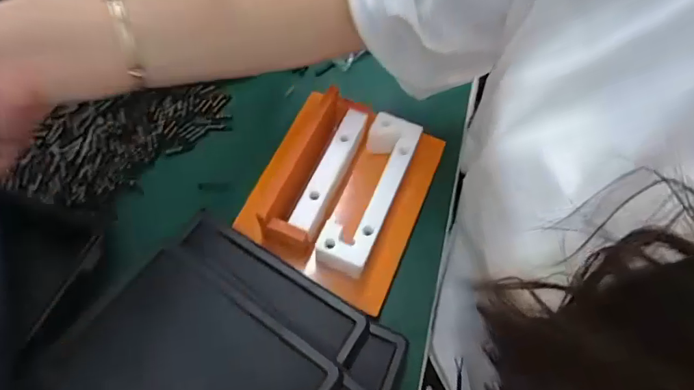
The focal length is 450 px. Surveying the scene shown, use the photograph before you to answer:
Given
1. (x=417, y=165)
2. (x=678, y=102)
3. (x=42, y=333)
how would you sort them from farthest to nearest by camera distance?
1. (x=417, y=165)
2. (x=42, y=333)
3. (x=678, y=102)

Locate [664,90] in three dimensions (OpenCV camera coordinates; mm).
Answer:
(138, -45, 197)

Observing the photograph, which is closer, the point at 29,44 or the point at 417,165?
the point at 29,44

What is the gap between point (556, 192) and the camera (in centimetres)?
24.1

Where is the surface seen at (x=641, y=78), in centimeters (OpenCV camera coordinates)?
(13.4, -5.3, 20.6)

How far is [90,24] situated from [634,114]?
0.961ft

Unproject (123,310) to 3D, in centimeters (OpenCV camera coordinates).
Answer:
(-15.6, 8.0, 31.6)

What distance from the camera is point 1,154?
0.278m

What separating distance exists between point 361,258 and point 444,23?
17.2 centimetres

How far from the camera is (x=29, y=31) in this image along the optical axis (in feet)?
0.818

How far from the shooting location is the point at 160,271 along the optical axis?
0.328 m

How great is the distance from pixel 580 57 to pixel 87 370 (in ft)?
1.133

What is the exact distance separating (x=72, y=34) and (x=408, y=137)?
0.250 metres

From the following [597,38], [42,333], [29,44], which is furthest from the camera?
[42,333]

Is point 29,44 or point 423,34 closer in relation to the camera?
point 29,44

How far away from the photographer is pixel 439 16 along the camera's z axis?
11.52 inches

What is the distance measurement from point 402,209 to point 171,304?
198mm

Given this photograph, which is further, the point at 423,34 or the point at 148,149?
the point at 148,149

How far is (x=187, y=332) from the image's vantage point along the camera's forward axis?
1.059 feet

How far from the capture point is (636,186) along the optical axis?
0.201 metres

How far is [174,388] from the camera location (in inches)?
11.78

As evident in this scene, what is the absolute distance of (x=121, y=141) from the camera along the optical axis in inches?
16.26
